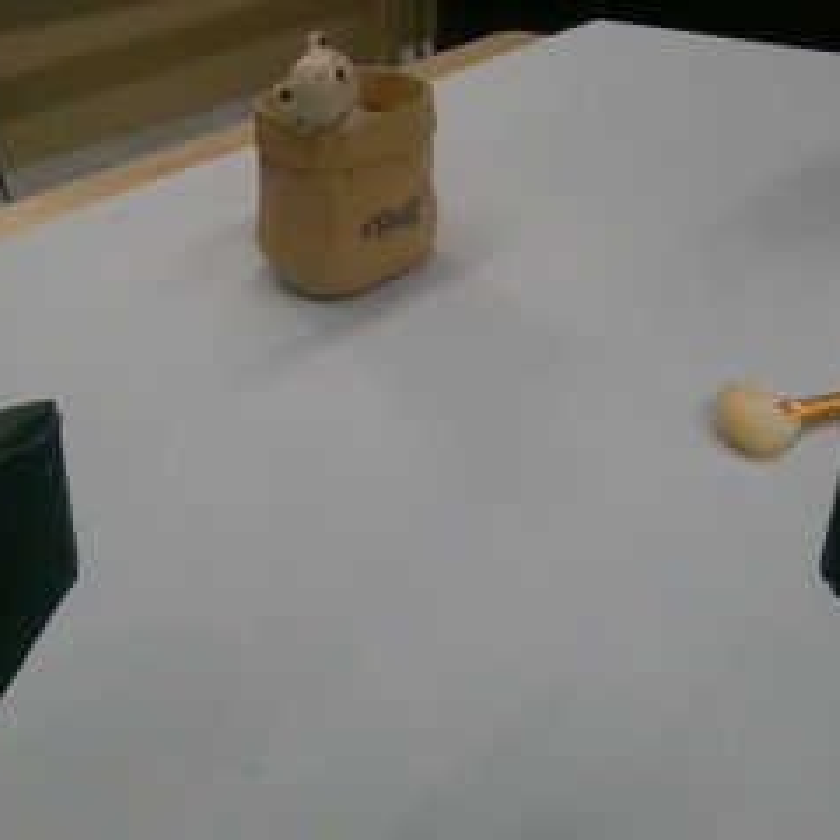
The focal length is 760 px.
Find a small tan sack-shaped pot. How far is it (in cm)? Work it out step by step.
Location: (351, 187)
Endpoints: (346, 57), (346, 295)
Apparent size = 295 - 57 = 238 px
True size ~ 9.5 cm
Depth = focal length * true size / apparent size = 760 * 9.5 / 238 = 30.3 cm
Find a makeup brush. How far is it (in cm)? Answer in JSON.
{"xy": [834, 407], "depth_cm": 25.4}
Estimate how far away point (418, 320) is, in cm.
32.5
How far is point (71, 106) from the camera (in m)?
1.535
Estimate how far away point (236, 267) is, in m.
0.374
